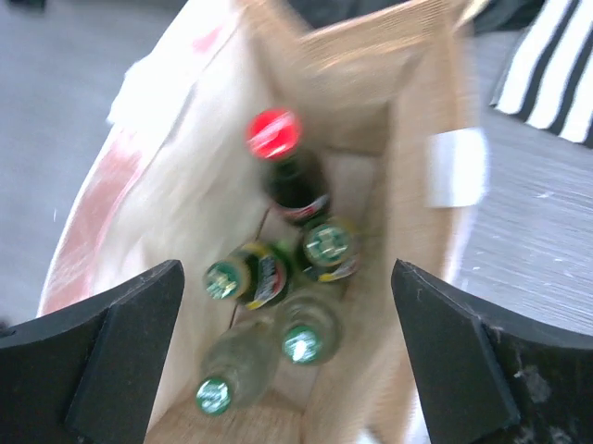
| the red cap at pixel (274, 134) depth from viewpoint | 18.8 cm |
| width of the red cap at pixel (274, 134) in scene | 2.8 cm |
